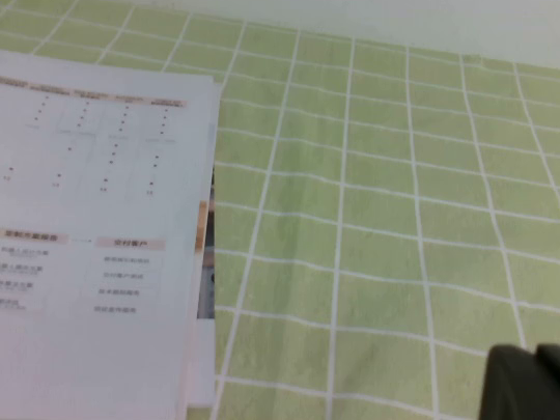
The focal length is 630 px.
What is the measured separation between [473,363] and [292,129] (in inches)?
8.24

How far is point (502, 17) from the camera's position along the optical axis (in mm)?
566

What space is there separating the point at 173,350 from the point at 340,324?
0.276 ft

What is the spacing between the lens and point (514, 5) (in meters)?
0.558

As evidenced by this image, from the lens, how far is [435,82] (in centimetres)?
53.4

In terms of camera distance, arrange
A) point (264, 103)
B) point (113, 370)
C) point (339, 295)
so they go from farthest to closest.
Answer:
point (264, 103) → point (339, 295) → point (113, 370)

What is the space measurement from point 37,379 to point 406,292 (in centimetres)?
18.6

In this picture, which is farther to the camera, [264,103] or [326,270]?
[264,103]

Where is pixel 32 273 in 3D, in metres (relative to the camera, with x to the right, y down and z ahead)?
(-0.119, 0.030, 0.304)

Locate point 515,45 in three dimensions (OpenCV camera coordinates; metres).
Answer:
(0.215, -0.150, 0.582)

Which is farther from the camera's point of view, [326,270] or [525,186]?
[525,186]

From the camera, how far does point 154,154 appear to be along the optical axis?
1.288ft

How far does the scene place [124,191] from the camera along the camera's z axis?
36.0cm

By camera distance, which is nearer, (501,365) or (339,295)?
(501,365)

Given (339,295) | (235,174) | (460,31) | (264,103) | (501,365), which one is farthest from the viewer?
(460,31)

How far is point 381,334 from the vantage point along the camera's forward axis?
312 millimetres

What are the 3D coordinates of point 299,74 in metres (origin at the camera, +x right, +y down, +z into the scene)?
(0.015, -0.109, 0.509)

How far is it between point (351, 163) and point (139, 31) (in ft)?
0.730

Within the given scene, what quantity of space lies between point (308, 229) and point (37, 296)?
0.491ft

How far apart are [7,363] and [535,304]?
0.267 metres

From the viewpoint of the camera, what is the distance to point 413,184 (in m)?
0.417

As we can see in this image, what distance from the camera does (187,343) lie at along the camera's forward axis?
286mm

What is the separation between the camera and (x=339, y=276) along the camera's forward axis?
33.9 centimetres
